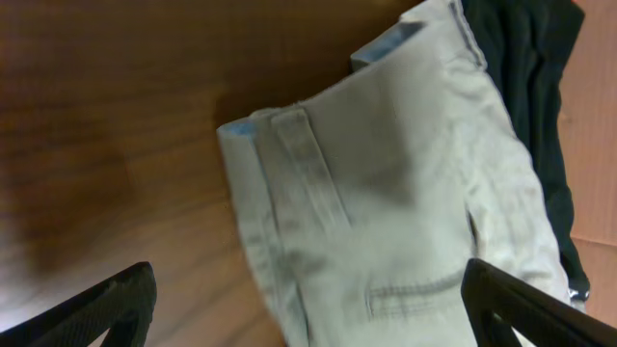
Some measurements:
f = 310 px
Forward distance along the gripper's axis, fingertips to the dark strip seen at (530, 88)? 20.2 centimeters
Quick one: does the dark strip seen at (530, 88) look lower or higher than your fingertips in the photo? higher
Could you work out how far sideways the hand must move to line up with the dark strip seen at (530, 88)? right: 19.2 centimeters
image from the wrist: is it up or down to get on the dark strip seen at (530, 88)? up
